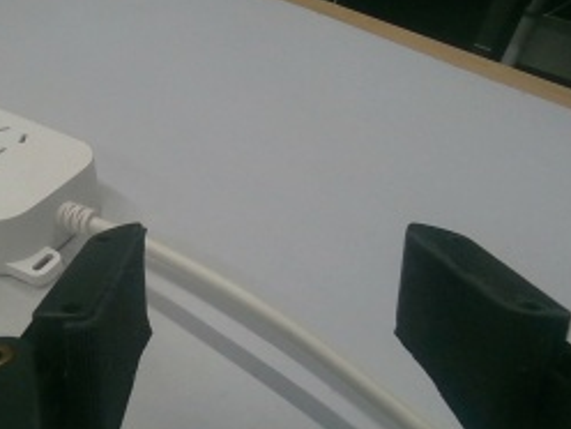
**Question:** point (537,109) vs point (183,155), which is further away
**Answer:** Point (537,109).

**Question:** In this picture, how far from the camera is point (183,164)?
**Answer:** 28.6 centimetres.

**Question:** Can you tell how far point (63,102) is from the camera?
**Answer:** 31.4 centimetres.

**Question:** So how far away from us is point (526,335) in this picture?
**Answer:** 7.4 centimetres.

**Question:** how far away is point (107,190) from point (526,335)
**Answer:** 22.6 centimetres.

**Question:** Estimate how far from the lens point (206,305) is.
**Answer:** 21.3 centimetres.

